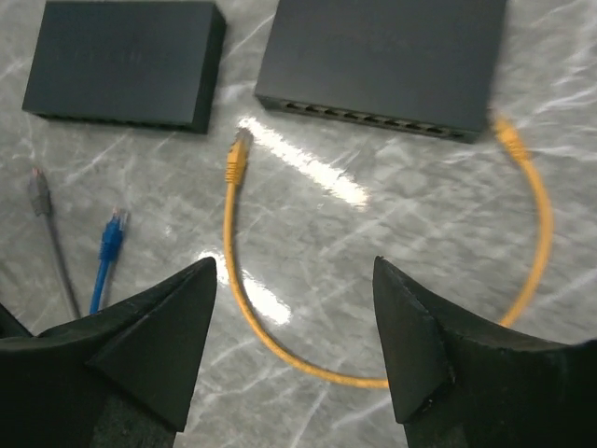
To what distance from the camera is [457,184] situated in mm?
255

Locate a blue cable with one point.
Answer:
(111, 232)

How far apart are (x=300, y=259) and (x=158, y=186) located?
133 millimetres

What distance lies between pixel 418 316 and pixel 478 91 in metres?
0.202

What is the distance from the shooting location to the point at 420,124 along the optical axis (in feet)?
0.799

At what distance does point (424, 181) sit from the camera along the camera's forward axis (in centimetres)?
25.9

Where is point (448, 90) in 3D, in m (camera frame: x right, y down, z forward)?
(0.093, -0.086, 0.239)

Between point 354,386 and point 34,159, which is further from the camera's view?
point 34,159

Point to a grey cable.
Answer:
(37, 187)

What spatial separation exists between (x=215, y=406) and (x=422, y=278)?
17.6 cm

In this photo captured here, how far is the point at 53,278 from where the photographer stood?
1.012 feet

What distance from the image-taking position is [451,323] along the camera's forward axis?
0.081 m

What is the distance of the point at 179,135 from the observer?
0.986 ft

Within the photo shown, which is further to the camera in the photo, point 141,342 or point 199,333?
point 199,333

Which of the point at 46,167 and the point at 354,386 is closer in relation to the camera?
the point at 354,386

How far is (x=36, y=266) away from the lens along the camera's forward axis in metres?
0.313

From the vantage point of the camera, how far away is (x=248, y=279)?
0.275m

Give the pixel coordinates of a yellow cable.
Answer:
[252,317]

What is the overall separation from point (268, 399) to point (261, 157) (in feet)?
0.586

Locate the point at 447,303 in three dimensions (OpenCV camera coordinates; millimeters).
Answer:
(37, 21, 96)
